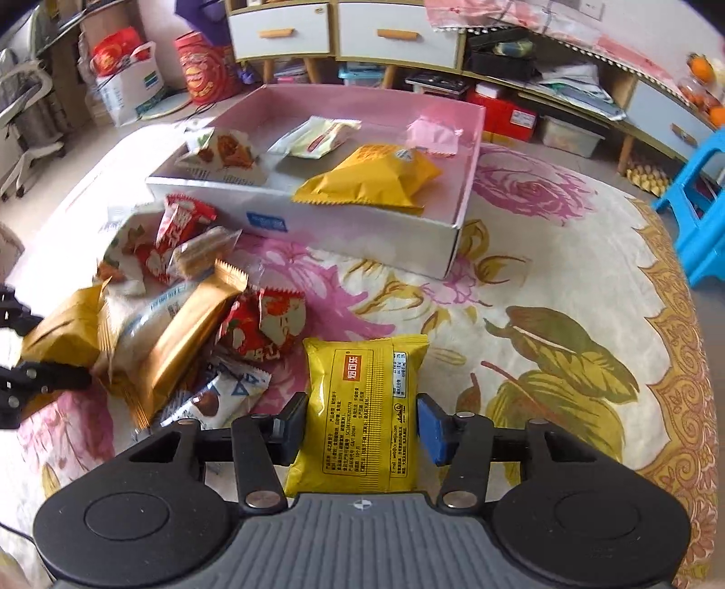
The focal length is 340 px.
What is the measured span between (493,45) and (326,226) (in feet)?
2.963

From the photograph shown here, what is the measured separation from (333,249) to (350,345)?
9.7cm

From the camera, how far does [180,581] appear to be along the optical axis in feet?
0.105

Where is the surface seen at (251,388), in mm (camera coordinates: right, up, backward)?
(-57, -35, -162)

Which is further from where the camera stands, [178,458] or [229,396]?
[229,396]

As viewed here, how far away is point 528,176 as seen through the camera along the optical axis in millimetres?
272

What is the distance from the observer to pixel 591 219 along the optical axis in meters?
0.245

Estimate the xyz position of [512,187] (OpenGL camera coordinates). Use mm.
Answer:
(131, 117, -261)

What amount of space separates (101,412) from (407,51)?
3.498ft

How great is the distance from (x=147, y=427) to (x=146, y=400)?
1.5 cm

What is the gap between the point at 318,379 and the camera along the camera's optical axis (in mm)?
129

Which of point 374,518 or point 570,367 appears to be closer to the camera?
point 374,518

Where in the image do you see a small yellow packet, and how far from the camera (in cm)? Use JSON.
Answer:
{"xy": [363, 408], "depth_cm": 12.2}

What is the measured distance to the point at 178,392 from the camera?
0.157m

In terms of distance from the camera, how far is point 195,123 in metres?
0.349

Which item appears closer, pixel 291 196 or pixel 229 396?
pixel 229 396

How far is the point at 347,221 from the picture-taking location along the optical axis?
0.624ft

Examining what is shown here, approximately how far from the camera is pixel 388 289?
204 mm
